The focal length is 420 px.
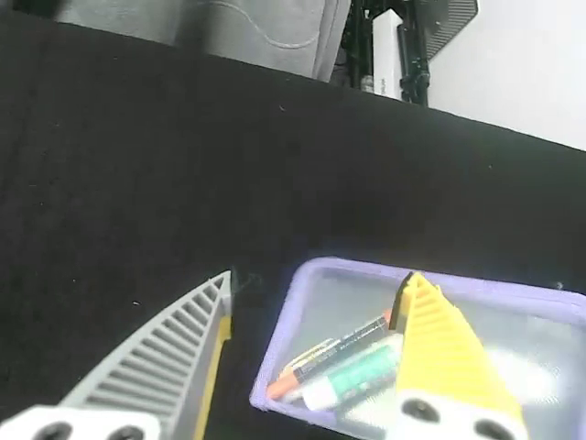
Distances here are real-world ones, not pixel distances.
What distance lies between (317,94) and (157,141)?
16.1 cm

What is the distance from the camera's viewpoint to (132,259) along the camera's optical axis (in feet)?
1.044

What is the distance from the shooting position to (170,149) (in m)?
0.353

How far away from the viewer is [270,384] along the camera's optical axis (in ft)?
1.001

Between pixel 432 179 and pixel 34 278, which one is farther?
pixel 432 179

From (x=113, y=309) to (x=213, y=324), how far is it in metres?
0.229

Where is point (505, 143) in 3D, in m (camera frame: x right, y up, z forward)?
(0.240, 0.077, 0.451)

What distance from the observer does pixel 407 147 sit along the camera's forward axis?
16.43 inches

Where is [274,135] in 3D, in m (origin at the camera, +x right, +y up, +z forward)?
(-0.008, 0.073, 0.383)

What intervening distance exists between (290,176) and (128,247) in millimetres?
149

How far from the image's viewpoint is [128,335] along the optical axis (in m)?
0.302

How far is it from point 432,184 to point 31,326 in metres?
0.360

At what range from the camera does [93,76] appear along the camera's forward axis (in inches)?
14.03

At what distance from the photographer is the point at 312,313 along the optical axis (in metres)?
0.334

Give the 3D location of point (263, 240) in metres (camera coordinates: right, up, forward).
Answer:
(-0.017, -0.022, 0.349)

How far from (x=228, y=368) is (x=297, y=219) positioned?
13.3 centimetres

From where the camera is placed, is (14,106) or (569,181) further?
(569,181)

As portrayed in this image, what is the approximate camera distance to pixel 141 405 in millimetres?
76

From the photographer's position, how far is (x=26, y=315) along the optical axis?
0.949ft

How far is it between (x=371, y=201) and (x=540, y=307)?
156mm
